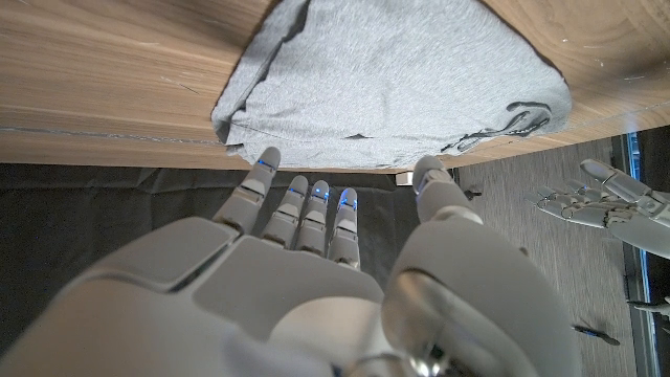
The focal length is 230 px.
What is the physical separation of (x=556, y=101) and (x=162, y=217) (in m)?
0.803

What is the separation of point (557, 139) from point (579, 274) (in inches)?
60.11

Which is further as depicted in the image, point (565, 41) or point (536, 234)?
point (536, 234)

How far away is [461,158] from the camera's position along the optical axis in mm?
725

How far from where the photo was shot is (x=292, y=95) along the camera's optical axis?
0.260m

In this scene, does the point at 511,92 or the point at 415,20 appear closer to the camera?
the point at 415,20

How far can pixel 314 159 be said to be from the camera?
22.35 inches

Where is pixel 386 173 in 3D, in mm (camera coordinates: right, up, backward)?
(226, 78, -934)

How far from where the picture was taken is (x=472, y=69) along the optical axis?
9.04 inches

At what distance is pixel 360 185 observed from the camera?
0.890 m

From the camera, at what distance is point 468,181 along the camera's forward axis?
2.017m

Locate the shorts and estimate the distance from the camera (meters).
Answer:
(387, 84), 0.248 meters

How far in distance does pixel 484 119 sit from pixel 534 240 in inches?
73.98

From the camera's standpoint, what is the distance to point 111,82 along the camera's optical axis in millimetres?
229

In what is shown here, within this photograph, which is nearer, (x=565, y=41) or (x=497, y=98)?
(x=565, y=41)

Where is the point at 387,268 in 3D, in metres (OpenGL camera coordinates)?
(0.221, -0.266, -0.896)

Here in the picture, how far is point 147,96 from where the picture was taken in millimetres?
258

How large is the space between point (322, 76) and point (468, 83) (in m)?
0.162
